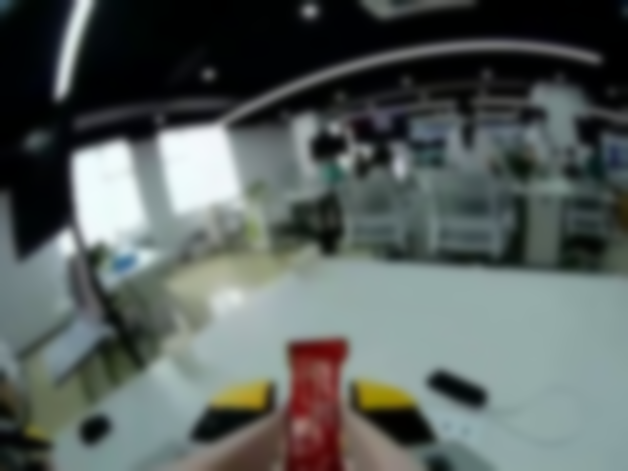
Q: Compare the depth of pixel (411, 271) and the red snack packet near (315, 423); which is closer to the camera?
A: Of pixel (411, 271) and the red snack packet near (315, 423), the one in front from the camera's view is the red snack packet near (315, 423).
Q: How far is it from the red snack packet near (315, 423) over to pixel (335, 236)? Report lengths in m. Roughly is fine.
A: Between the red snack packet near (315, 423) and pixel (335, 236), the distance is 3.8 metres.
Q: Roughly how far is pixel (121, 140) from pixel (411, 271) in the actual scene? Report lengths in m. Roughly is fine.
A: In the real scene, pixel (121, 140) and pixel (411, 271) are separated by 5.0 metres, point to point.
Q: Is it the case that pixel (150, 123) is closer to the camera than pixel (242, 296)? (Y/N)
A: N
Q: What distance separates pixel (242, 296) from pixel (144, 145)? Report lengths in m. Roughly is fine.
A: As the crow flies, pixel (242, 296) to pixel (144, 145) is 3.6 metres.
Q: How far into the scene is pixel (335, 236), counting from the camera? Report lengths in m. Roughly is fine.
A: From the look of it, pixel (335, 236) is 3.8 metres from the camera.
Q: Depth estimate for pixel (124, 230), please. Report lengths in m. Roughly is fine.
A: In camera coordinates, pixel (124, 230) has a depth of 3.6 metres.
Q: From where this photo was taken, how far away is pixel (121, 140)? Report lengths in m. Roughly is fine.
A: The distance from the camera to pixel (121, 140) is 3.5 metres.
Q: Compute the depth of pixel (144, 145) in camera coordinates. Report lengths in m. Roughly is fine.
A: In this image, the depth of pixel (144, 145) is roughly 3.9 metres.
